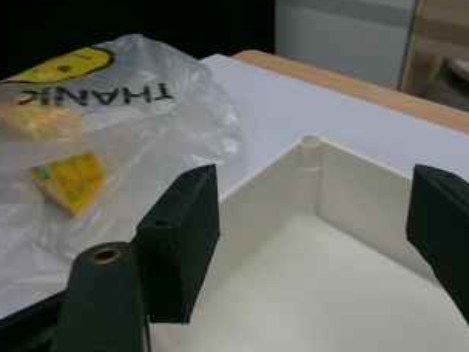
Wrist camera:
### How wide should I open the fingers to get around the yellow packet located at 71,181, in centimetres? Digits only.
6.1

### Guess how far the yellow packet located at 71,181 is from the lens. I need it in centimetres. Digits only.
30.5

